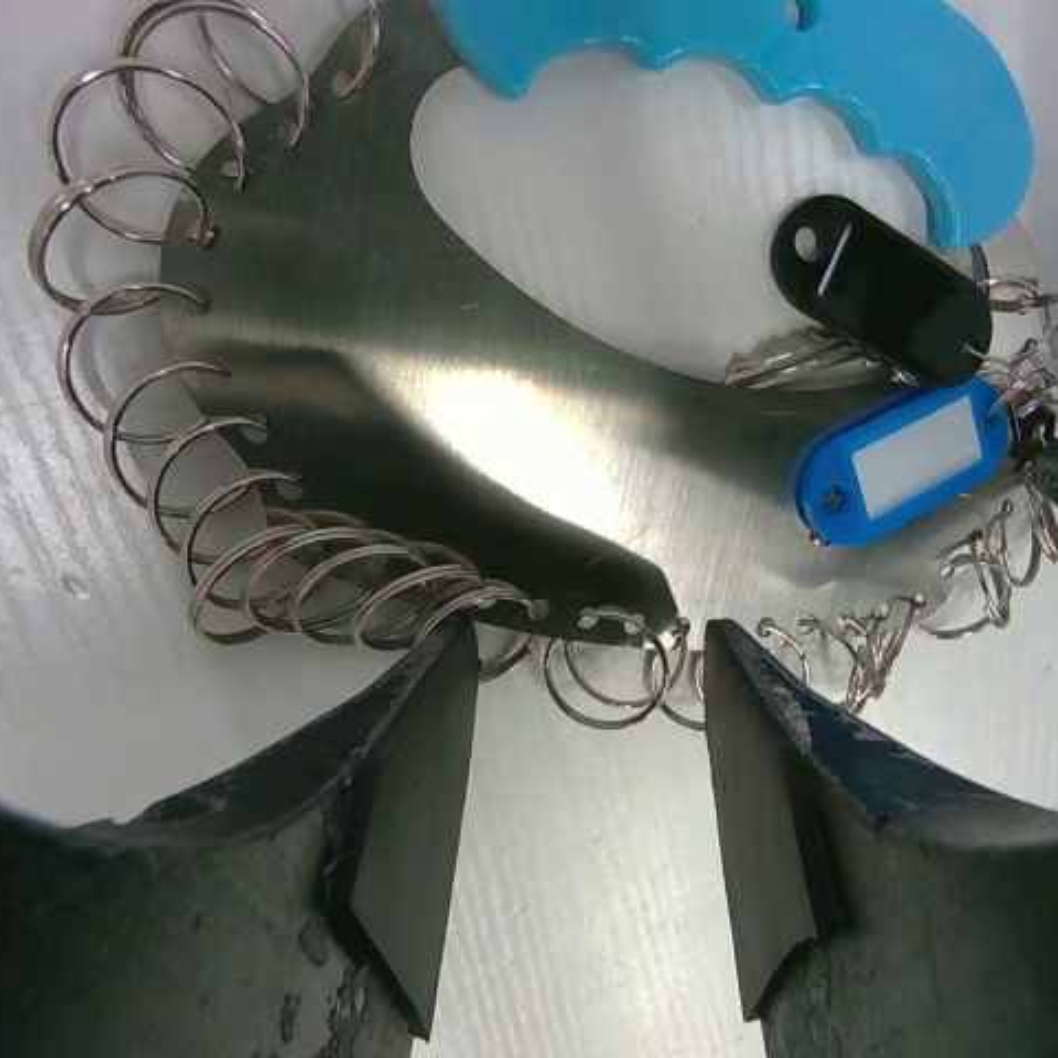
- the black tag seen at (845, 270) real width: 0.021 m.
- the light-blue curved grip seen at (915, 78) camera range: 0.149 m.
